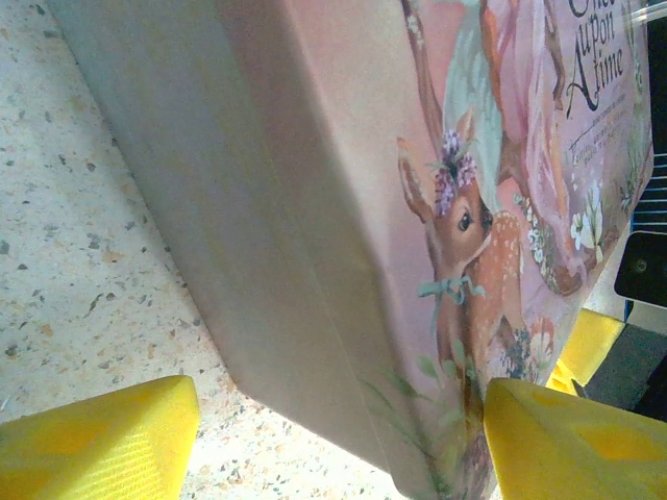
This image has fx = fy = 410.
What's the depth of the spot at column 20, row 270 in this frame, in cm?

10.2 cm

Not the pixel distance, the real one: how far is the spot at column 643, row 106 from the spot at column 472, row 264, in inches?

7.7 in

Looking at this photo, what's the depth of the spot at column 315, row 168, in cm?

6.3 cm

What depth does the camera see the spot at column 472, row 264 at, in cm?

8.5 cm

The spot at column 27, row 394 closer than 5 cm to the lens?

No

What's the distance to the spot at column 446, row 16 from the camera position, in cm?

7.6 cm

